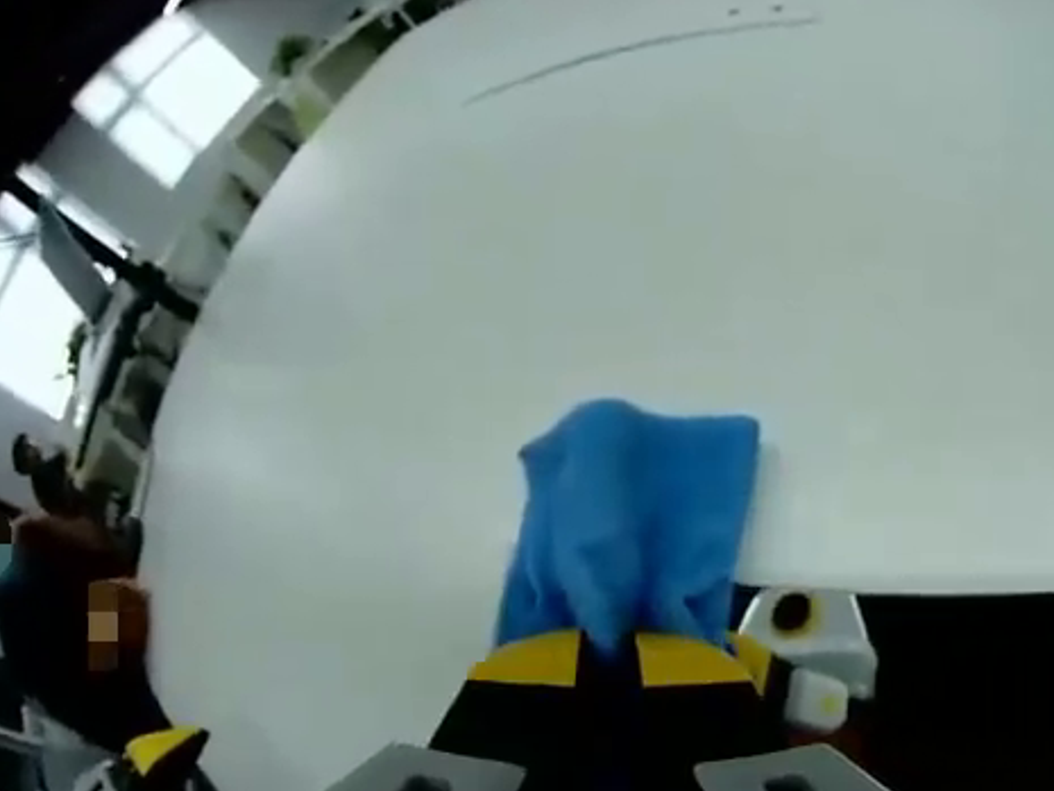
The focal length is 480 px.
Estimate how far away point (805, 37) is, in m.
0.218
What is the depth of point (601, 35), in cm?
31.6
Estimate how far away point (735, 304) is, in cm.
16.6
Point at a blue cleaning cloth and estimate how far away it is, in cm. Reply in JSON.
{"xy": [635, 511], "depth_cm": 11.7}
